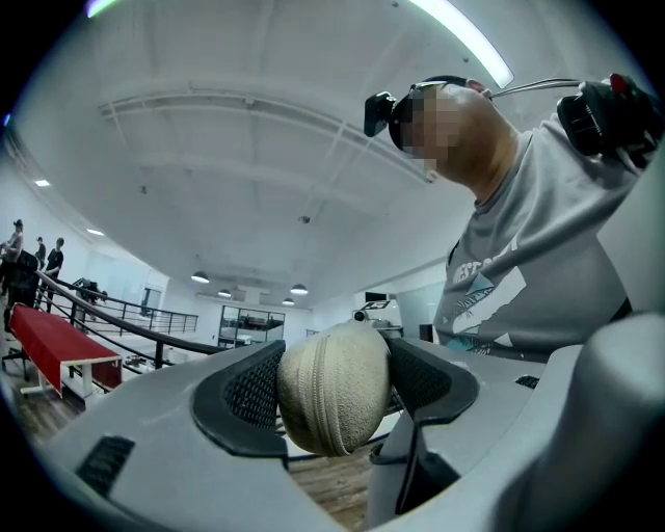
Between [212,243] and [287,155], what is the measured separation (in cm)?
457.9

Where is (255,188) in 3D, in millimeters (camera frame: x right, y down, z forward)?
(-1728, -1592, 2855)

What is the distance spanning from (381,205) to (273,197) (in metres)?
2.371

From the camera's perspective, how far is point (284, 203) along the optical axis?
129.32 inches

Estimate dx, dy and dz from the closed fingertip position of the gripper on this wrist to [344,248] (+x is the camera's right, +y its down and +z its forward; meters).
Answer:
(0.194, -0.582, 4.975)

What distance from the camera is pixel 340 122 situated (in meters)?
1.710

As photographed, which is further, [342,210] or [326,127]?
[342,210]

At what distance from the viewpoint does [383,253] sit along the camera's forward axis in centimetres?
343.0

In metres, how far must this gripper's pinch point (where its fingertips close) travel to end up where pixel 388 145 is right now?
2.769

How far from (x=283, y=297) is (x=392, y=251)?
636.5cm

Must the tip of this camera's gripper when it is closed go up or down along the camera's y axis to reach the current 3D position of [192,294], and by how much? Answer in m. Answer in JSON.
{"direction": "down", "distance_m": 1.545}

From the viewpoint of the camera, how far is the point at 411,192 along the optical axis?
109.41 inches

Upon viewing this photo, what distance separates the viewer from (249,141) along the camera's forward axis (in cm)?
191.4

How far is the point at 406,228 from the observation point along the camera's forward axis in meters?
2.881

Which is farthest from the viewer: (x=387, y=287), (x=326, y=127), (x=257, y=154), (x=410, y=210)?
(x=387, y=287)

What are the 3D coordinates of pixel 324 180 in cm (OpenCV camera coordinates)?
(-25.3, -158.0, 270.9)

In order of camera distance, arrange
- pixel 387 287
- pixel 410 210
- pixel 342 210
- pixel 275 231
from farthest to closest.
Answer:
pixel 387 287 → pixel 275 231 → pixel 342 210 → pixel 410 210

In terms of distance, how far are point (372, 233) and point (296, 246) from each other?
253.8 centimetres

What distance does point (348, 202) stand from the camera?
3.196 metres

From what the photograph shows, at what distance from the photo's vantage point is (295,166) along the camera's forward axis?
2.438m

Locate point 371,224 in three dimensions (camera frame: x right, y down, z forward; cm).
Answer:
(84.2, -101.9, 387.2)

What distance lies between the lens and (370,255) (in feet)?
12.646

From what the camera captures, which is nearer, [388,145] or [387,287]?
[388,145]

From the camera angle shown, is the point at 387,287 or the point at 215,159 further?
the point at 387,287

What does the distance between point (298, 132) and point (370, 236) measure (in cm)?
274.1

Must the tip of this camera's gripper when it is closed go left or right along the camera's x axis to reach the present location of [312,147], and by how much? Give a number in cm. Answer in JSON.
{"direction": "left", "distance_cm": 41.6}

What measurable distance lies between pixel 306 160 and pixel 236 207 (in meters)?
2.215
